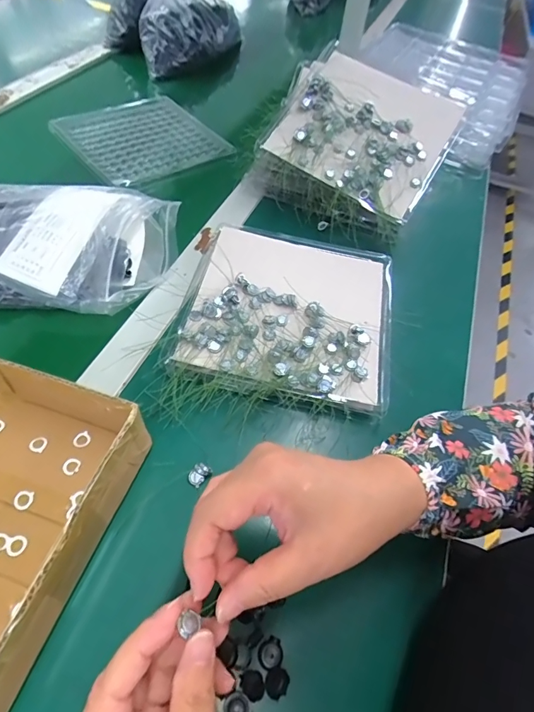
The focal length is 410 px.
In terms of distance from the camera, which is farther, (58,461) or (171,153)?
(171,153)

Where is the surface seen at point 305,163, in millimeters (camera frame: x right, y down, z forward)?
(47, -235, 498)

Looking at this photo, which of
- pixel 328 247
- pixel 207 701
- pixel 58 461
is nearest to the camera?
pixel 207 701

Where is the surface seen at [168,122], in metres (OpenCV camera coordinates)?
(-0.166, -0.392, 0.685)

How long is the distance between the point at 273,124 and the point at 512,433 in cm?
46.7

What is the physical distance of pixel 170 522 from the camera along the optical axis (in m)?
0.319

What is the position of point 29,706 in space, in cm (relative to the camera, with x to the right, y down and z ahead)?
(-14.3, 21.1, 24.6)

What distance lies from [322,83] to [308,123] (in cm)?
5.9

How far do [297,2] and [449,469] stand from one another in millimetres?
1399

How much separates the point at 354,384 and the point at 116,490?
8.54 inches

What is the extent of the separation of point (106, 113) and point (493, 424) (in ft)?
2.401

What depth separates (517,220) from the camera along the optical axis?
227.4 cm

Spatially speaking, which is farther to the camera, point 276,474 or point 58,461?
point 58,461

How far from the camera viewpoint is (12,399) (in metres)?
0.348

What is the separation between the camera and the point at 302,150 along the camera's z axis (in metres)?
0.507

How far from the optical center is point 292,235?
1.582 feet

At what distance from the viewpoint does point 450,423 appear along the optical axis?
12.01 inches

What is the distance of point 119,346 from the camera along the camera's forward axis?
0.389 m

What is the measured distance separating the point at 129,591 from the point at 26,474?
0.118m

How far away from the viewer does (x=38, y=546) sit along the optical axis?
28.6 centimetres

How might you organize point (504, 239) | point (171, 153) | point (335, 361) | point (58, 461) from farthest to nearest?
point (504, 239), point (171, 153), point (335, 361), point (58, 461)

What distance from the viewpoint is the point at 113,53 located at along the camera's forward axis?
2.769 ft

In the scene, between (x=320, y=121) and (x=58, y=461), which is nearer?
(x=58, y=461)
